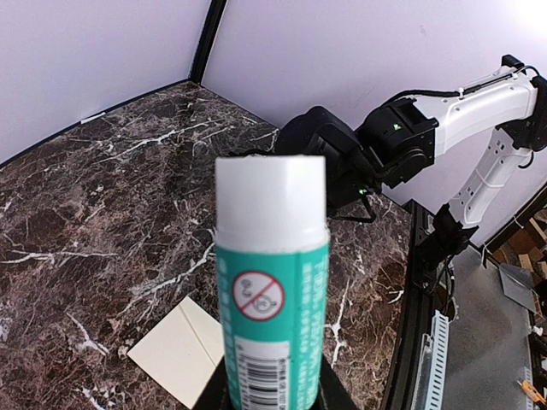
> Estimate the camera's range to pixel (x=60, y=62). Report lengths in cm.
38.9 centimetres.
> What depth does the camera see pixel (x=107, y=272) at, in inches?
13.1 inches.
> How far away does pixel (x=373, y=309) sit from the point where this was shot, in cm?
44.4 centimetres.
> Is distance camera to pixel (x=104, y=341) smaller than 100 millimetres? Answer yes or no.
No.
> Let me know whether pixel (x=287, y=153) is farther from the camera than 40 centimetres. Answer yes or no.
No.
